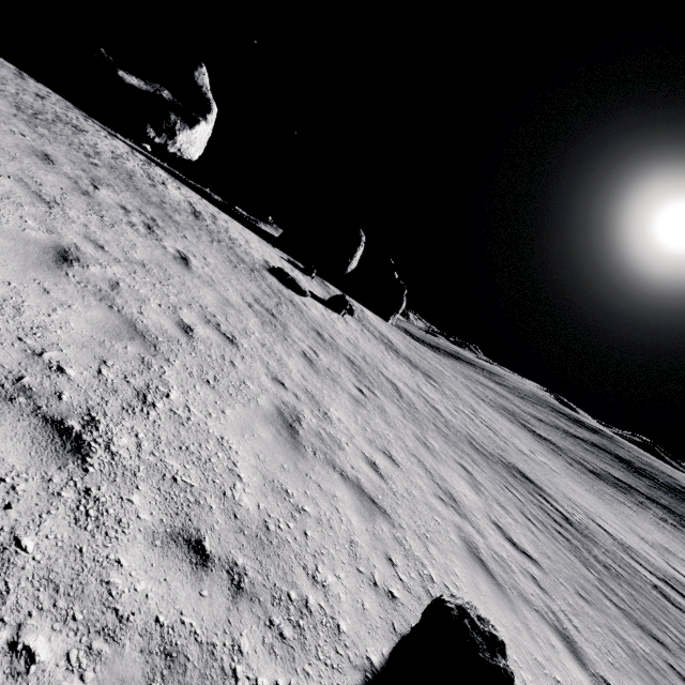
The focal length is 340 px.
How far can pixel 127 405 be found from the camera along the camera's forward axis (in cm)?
353

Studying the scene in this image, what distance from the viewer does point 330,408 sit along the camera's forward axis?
24.4ft

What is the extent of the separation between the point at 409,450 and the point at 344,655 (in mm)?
6106

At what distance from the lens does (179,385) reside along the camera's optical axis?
4406 mm

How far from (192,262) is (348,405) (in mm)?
5791

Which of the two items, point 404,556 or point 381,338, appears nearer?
point 404,556

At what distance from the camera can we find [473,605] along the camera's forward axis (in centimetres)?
337

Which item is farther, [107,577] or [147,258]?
[147,258]

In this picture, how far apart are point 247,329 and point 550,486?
18477 mm

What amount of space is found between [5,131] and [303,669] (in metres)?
12.1

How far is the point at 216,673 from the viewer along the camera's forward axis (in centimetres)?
216

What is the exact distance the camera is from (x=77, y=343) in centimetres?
378

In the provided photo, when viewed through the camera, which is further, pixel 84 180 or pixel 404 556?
pixel 84 180

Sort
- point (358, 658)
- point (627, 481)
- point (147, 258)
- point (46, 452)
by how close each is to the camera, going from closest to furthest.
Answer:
point (46, 452) < point (358, 658) < point (147, 258) < point (627, 481)

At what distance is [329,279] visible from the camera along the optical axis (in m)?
36.9

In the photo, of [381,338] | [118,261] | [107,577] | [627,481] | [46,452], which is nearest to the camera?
[107,577]

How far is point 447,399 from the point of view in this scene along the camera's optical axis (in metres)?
23.8

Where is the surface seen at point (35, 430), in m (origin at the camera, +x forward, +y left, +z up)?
(2.66, 2.38, -0.69)

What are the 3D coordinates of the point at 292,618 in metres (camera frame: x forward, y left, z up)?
(2.80, 0.41, -2.26)

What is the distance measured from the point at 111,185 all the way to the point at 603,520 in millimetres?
26166

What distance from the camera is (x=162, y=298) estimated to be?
627 cm

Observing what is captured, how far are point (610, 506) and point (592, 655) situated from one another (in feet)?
72.0

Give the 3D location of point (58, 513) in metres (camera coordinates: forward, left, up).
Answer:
(2.30, 1.91, -1.15)
